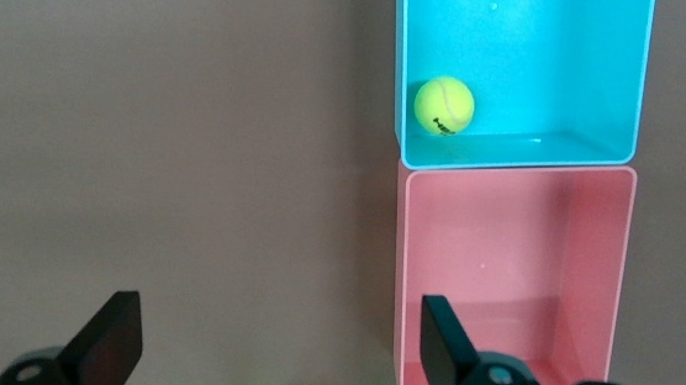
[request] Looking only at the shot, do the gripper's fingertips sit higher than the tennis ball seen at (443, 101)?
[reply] No.
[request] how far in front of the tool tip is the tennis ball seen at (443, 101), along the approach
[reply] Approximately 35.7 cm.
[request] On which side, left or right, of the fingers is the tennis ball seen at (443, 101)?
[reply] Hmm, right.
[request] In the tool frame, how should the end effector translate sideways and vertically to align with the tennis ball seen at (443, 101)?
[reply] It's 15.1 cm right and 5.1 cm up.
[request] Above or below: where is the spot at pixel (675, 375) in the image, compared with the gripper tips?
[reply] The spot at pixel (675, 375) appears below the gripper tips in the image.
